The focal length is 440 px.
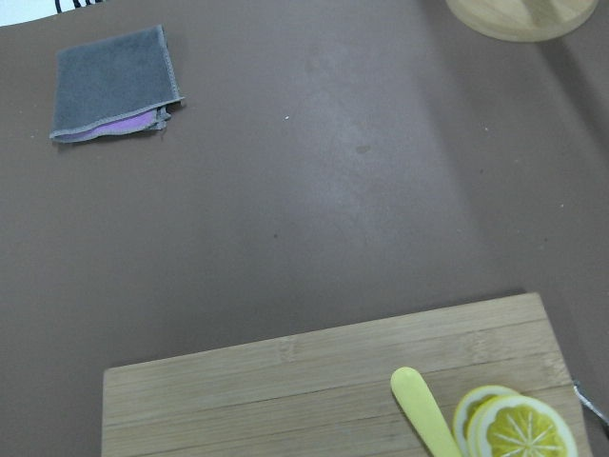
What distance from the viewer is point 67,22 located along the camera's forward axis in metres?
0.514

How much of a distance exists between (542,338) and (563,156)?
0.162m

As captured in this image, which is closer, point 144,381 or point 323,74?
point 144,381

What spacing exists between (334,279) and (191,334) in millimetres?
123

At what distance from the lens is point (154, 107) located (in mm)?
437

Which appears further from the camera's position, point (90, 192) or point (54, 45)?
point (54, 45)

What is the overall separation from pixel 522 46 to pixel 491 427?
345 millimetres

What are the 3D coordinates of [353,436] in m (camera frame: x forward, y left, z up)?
(0.295, -0.032, -0.141)

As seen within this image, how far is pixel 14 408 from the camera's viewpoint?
0.347m

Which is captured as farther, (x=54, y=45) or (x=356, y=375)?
(x=54, y=45)

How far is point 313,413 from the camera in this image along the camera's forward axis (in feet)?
0.998

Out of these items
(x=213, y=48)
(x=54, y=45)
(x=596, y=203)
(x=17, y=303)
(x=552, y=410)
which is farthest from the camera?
(x=54, y=45)

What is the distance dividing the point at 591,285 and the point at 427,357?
139 millimetres

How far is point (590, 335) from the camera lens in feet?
1.036

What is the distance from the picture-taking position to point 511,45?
1.388 ft

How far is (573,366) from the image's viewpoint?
30.9 centimetres

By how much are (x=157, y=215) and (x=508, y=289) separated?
302mm

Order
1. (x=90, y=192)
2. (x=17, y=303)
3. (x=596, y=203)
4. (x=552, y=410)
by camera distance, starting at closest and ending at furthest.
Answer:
(x=552, y=410) < (x=596, y=203) < (x=17, y=303) < (x=90, y=192)

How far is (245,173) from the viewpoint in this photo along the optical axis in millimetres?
405

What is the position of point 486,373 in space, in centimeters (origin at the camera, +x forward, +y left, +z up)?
(29.9, -12.3, -10.0)

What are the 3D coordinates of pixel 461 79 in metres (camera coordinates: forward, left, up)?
(0.415, -0.146, 0.139)

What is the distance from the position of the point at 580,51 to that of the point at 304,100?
0.861ft

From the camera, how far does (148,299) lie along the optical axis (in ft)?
1.210
